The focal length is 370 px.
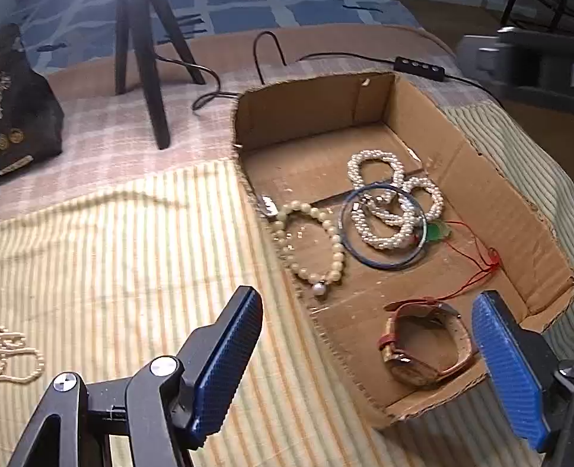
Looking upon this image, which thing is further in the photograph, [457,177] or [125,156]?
[125,156]

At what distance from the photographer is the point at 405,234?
26.7cm

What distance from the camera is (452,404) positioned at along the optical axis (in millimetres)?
207

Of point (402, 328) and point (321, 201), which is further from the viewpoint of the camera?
point (321, 201)

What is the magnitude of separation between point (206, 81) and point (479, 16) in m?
1.817

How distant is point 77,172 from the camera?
1.041 ft

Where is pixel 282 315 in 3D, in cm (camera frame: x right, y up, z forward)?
(-0.4, -5.6, 24.7)

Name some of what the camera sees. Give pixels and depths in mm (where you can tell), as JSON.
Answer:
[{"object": "blue bangle", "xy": [383, 229]}, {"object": "open cardboard box", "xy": [510, 205], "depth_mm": 239}, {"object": "tripod", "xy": [143, 62], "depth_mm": 301}, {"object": "pearl necklace", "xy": [8, 352]}, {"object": "cream bead bracelet", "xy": [310, 243]}, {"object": "brown watch", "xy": [424, 348], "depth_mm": 225}]

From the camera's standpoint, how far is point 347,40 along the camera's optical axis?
0.478 meters

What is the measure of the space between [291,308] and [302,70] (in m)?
0.303

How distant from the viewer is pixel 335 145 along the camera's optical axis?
335 millimetres

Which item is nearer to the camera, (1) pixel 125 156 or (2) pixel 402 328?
(2) pixel 402 328

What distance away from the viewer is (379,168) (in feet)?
1.034

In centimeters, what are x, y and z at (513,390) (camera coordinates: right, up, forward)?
(5.5, -4.2, 7.4)

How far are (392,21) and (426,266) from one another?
0.524 meters

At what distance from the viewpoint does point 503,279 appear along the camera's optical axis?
25.2 cm

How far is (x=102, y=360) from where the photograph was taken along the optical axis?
22.3 cm

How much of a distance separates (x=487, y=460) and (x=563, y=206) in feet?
0.891
